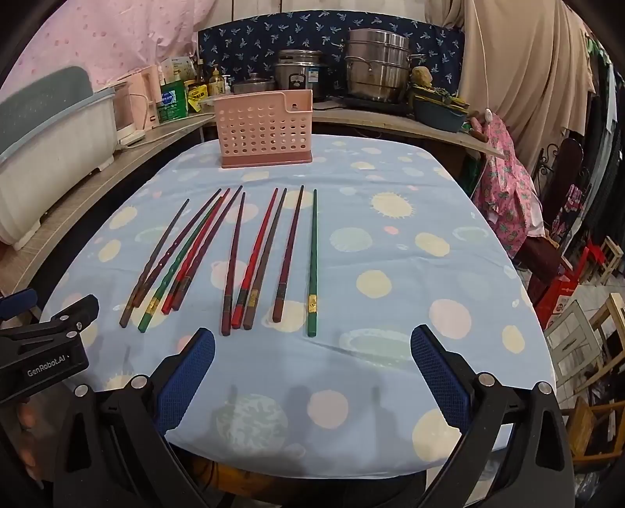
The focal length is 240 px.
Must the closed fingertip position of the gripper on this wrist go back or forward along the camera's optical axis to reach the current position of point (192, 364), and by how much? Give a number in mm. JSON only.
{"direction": "back", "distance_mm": 46}

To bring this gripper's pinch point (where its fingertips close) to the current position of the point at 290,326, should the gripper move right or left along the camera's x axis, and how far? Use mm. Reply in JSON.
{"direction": "left", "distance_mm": 22}

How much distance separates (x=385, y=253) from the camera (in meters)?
0.264

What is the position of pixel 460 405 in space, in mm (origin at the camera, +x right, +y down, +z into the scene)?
(49, 48, 60)

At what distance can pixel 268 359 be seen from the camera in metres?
0.179

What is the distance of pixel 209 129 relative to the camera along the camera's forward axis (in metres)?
0.711

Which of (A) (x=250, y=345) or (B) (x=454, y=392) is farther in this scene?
(A) (x=250, y=345)

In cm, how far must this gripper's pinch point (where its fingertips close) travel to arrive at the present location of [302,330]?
7.4

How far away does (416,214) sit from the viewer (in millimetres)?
323

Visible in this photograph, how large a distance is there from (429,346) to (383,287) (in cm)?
14.2

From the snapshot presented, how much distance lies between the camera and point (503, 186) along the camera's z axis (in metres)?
0.720

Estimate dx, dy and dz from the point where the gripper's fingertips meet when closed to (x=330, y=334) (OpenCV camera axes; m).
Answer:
(0.013, 0.023, 0.066)

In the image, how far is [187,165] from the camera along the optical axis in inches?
18.36

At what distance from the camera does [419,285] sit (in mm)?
231

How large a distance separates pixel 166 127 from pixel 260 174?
52.1 centimetres

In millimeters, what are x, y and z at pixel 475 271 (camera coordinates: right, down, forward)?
(193, 10, 244)

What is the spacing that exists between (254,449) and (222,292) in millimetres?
148

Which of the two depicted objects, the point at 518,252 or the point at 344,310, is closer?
the point at 344,310

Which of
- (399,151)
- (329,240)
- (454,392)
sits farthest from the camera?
(399,151)

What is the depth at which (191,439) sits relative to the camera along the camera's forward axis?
0.124m

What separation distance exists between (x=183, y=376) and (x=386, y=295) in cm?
19.1

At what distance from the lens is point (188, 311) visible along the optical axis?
0.681 ft

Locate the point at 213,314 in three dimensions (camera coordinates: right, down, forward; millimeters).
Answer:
(-93, 48, 207)

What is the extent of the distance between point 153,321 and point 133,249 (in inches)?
5.64

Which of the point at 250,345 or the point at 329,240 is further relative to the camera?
the point at 329,240

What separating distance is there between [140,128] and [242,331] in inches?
32.55

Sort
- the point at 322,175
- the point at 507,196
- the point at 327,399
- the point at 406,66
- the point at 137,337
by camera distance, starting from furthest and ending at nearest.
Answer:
1. the point at 507,196
2. the point at 406,66
3. the point at 322,175
4. the point at 137,337
5. the point at 327,399
